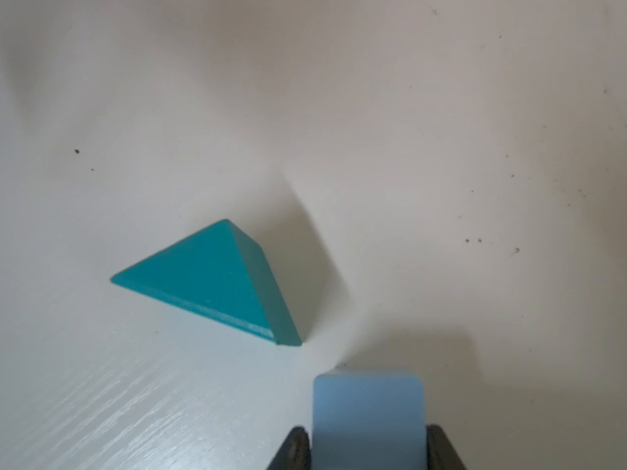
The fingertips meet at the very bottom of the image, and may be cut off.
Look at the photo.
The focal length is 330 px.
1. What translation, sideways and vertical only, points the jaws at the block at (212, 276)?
Left by 1.7 inches, then up by 1.6 inches
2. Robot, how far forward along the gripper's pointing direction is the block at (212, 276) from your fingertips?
Around 0.9 inches
